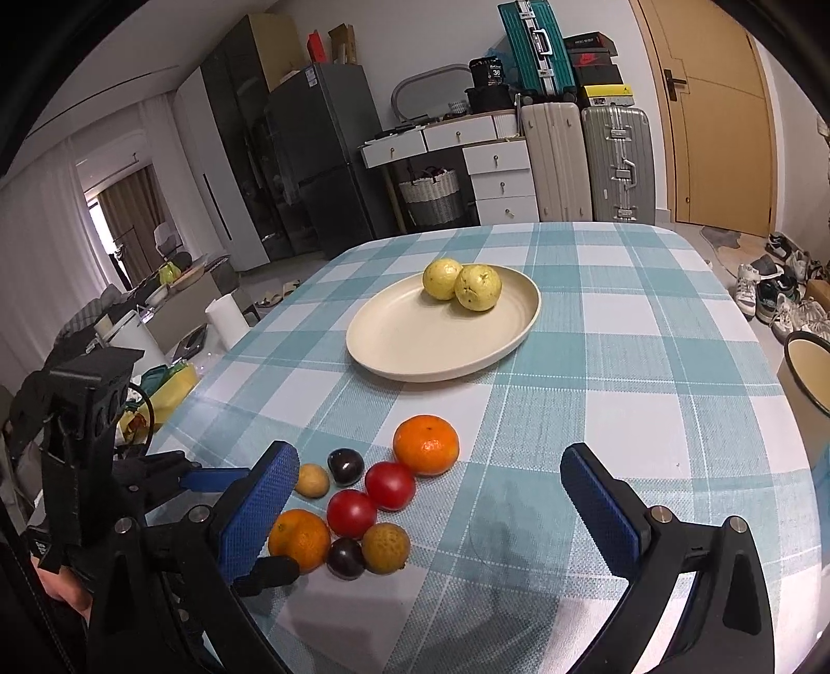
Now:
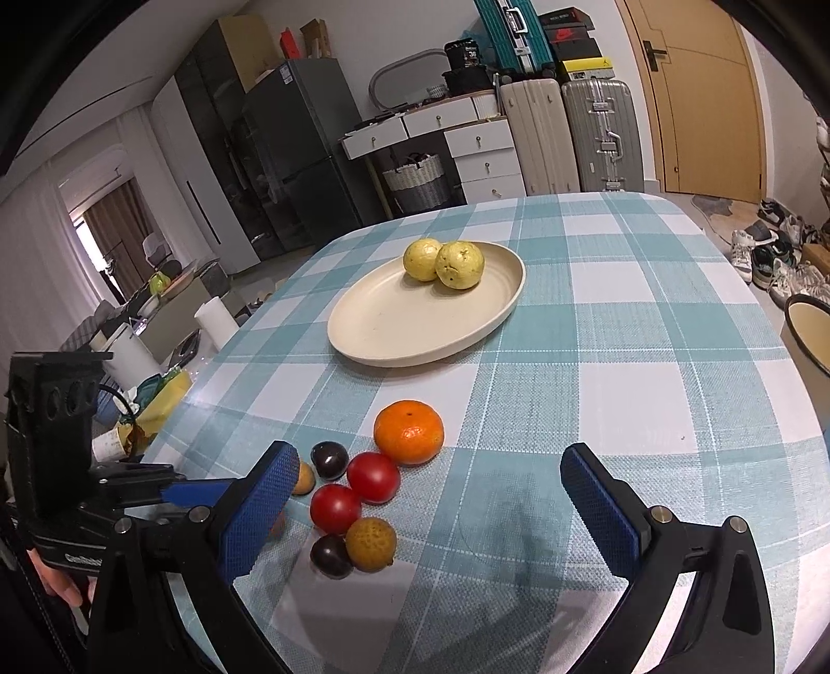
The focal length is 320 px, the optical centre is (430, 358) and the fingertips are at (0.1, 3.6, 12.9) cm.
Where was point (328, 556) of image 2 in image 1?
[344, 557]
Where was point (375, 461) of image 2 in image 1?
[392, 470]
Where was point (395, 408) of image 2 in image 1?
[415, 421]
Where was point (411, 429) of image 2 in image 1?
[430, 443]
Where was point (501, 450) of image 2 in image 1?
[511, 467]
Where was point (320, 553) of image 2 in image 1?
[336, 555]
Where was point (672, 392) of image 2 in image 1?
[671, 422]
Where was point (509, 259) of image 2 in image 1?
[525, 285]
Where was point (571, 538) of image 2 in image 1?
[572, 551]
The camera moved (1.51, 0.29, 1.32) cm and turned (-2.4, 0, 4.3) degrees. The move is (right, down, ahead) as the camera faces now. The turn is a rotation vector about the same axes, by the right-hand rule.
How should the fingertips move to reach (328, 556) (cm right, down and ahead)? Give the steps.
Match in image 1: (344, 557)
Lens distortion: too large to triangulate
Depth by eye: about 14.6 cm
Right of the camera: about -5.6 cm
Down from the camera: about 10.9 cm
From the fingertips = (right, down, depth) - fingertips = (-5.6, 10.9, 14.6) - (0.1, 3.6, 12.9) = (-5.7, 7.3, 1.7) cm
Would closing now pinch that exact spot? no
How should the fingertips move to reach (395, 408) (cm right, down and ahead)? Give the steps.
Match in image 1: (415, 421)
Lens distortion: too large to triangulate
Depth by eye: about 20.0 cm
Right of the camera = (x - centre x) * depth / focal length = (395 - 430) * 20.0 / 320 = -2.2 cm
Down from the camera = (y - centre y) * depth / focal length = (408 - 358) * 20.0 / 320 = 3.1 cm
From the fingertips = (right, down, depth) - fingertips = (-2.2, 3.1, 20.0) - (0.1, 3.6, 12.9) = (-2.3, -0.5, 7.1) cm
Would closing now pinch that exact spot? no
